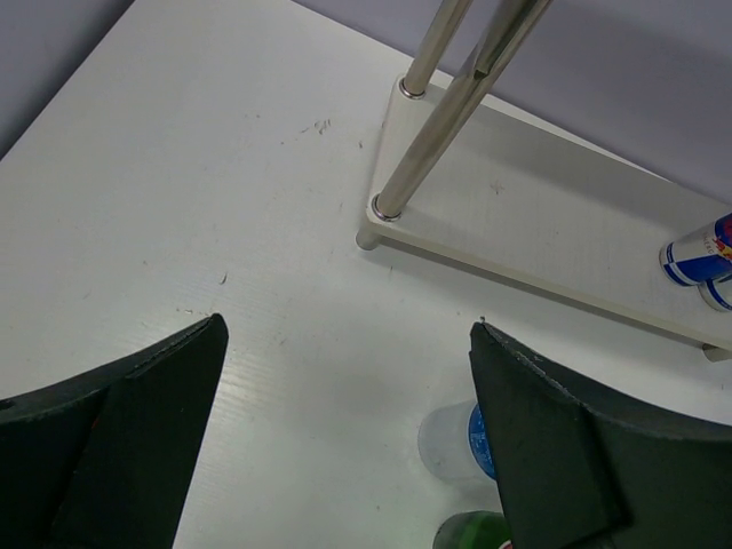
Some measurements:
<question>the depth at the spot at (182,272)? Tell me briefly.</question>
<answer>The camera sees the spot at (182,272) at a depth of 15.9 inches.</answer>
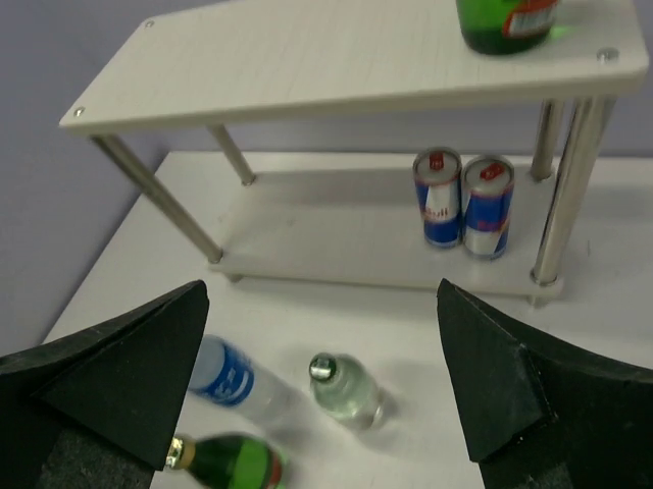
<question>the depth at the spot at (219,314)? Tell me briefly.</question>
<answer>The camera sees the spot at (219,314) at a depth of 25.5 inches.</answer>
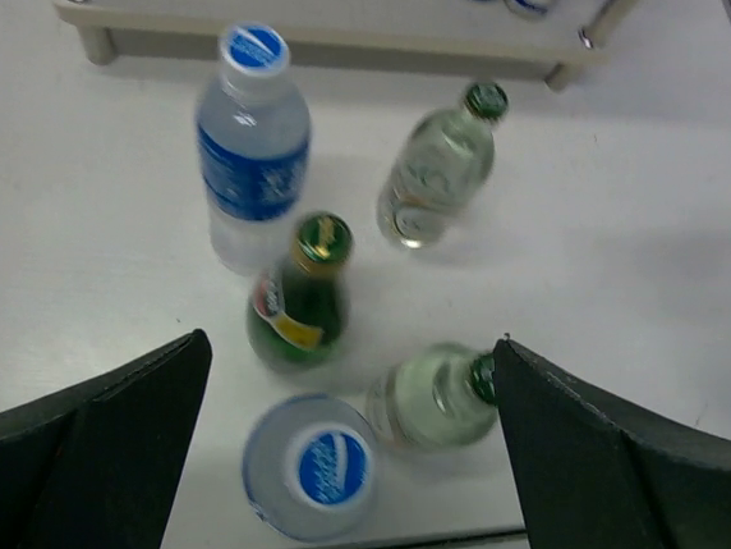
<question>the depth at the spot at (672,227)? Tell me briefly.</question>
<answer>The camera sees the spot at (672,227) at a depth of 20.8 inches.</answer>
